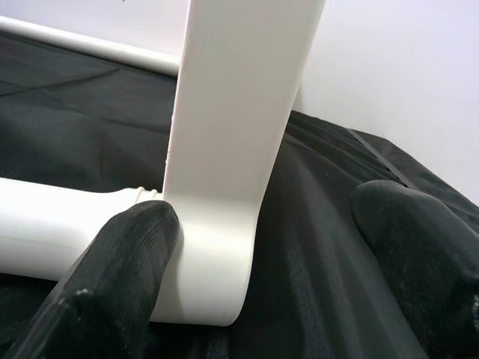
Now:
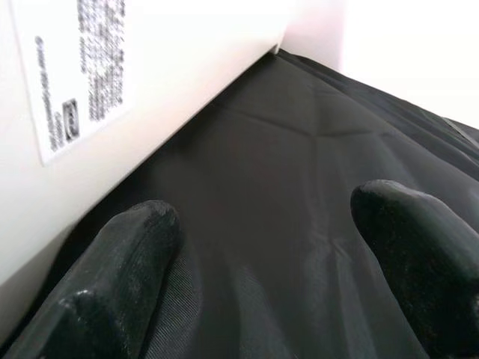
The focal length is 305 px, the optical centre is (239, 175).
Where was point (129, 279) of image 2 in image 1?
on the gripper
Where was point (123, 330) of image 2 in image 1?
on the gripper
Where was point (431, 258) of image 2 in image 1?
on the gripper
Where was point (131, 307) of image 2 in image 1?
on the gripper
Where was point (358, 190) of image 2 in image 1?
on the gripper
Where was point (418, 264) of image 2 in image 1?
on the gripper
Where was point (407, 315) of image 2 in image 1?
on the gripper
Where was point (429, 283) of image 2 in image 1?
on the gripper
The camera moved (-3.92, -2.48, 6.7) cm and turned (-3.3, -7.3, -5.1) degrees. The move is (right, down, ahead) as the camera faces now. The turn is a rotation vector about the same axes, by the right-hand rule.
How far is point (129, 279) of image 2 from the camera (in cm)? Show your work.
Match in image 1: it moves with the camera, so can't triangulate
Depth ≈ 6.5 cm
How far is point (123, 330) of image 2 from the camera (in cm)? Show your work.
Match in image 1: it moves with the camera, so can't triangulate
Depth ≈ 6.2 cm
